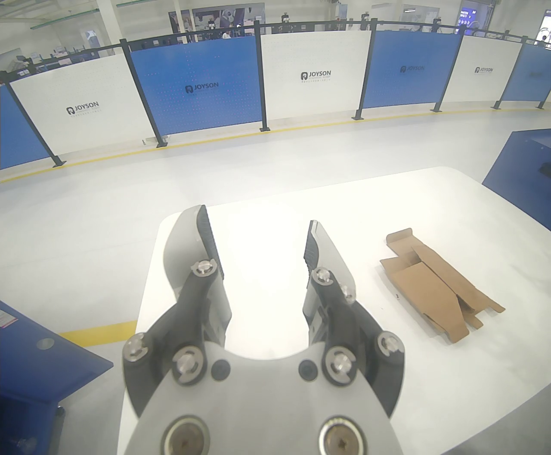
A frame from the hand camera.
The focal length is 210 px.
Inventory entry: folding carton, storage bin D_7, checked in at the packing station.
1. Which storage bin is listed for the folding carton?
The folding carton is listed in storage bin D_7.
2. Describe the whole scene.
A two-fingered gripper reaches over a white table with a flattened or partly folded piece of brown cardboard on its right side. Behind the table is a pale floor with a yellow line and a row of blue and white barrier panels. More of a large indoor workspace can be seen beyond the barrier.
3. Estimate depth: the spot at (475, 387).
264 mm
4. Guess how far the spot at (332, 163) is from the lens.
2202 mm
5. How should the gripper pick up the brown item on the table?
Gently, by an edge, without crushing it.
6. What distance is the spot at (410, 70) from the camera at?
2719 mm
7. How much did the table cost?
I can't tell from the photo.
